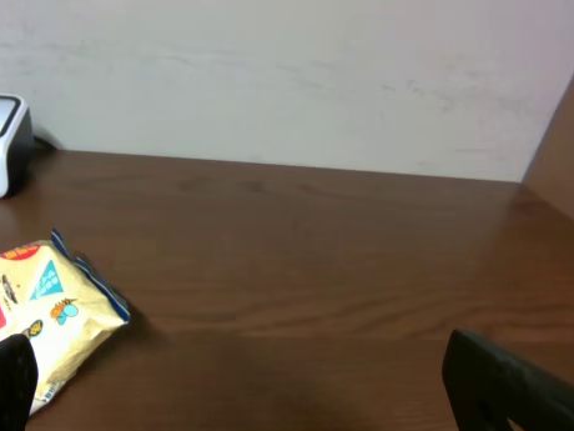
The side offset from the fingertips to the chip bag at x=31, y=292 works out to thirteen centimetres to the left.
In the gripper's forward direction, the gap from the tips to the chip bag at x=31, y=292 measures fifteen centimetres.
